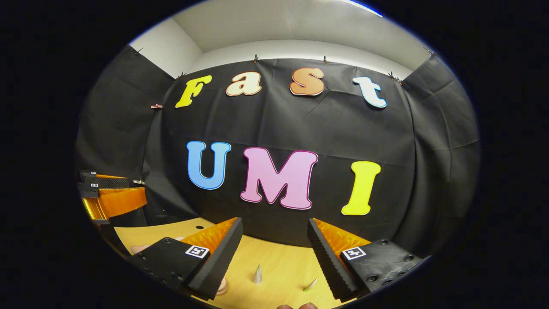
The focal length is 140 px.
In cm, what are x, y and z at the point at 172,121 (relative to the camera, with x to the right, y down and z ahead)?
(-74.9, -30.7, 75.9)

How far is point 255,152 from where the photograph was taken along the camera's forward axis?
66.6cm

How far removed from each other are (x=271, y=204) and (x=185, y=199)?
644 millimetres

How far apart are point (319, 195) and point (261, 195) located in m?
0.281

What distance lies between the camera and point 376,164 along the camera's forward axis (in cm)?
55.0

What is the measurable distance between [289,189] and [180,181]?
0.711 m

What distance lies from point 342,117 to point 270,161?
17.64 inches

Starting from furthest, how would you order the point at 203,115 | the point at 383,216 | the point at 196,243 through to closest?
the point at 203,115 → the point at 383,216 → the point at 196,243

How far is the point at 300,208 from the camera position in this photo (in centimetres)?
60.4

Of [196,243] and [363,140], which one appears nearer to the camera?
[196,243]

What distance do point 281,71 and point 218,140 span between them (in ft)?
2.174

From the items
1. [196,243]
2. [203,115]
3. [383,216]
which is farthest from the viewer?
[203,115]

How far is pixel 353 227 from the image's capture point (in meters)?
0.541

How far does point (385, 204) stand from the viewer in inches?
20.24

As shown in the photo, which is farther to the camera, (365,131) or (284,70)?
(284,70)

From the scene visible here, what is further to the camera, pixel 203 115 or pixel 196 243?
pixel 203 115

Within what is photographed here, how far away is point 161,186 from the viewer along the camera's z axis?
0.690 m

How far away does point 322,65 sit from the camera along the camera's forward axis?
2.268 ft

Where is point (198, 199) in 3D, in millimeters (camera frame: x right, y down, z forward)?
(-483, 298, 735)

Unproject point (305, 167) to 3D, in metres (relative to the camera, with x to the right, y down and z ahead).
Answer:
(0.138, 0.048, 0.614)

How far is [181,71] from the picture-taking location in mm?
839

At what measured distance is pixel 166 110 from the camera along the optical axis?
76.7 cm

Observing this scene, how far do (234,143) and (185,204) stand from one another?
0.647 metres
